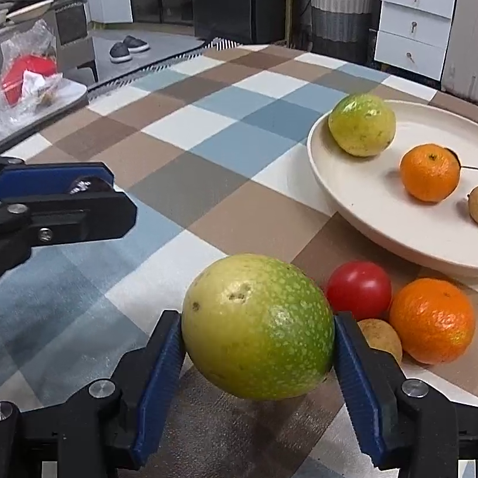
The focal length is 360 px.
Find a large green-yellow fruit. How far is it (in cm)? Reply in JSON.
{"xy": [257, 325], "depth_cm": 9.6}
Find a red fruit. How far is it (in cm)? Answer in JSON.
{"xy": [358, 286], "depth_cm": 15.4}
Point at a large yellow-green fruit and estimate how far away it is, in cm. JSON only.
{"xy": [361, 122], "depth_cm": 23.7}
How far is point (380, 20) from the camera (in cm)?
142.1
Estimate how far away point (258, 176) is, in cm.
25.8
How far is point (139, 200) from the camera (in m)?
0.240
